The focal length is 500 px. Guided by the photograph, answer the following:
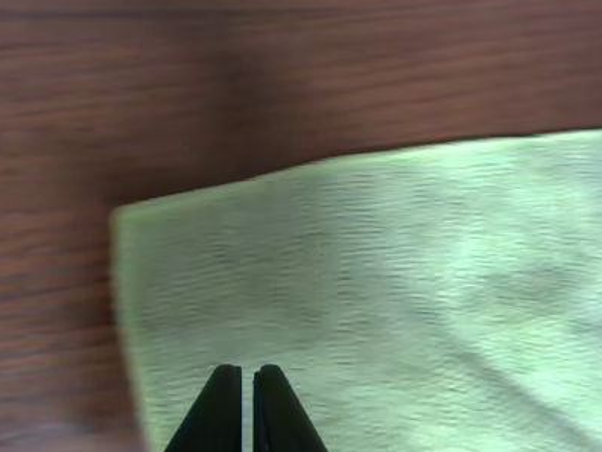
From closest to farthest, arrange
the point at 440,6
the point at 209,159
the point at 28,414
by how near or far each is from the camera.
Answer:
the point at 28,414
the point at 209,159
the point at 440,6

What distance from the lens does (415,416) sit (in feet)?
0.514

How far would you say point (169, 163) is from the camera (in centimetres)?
15.4

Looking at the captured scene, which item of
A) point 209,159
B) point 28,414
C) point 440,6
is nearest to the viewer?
point 28,414

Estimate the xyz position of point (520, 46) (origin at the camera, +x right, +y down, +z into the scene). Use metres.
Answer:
(0.083, -0.069, 0.197)

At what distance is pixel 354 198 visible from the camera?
0.168 meters

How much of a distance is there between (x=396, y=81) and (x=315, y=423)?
11.9cm

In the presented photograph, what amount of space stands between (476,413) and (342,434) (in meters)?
0.043

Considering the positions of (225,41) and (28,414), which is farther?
(225,41)

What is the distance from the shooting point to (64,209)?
14.3 cm

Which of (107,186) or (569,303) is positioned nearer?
(107,186)

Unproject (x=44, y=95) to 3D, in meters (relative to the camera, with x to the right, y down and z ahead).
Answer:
(-0.082, -0.042, 0.148)

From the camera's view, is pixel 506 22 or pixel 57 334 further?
pixel 506 22

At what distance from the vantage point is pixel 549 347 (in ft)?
0.561

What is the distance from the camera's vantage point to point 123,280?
144mm

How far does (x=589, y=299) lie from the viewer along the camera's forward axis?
178 mm

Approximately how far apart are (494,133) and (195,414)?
0.156 meters

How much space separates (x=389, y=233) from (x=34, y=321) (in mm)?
114

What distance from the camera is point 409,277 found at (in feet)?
0.545

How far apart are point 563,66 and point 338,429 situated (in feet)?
0.523

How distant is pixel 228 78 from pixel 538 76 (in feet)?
0.389

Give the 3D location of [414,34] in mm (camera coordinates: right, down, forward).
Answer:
(41, -71, 186)

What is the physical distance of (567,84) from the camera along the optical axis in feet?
0.652
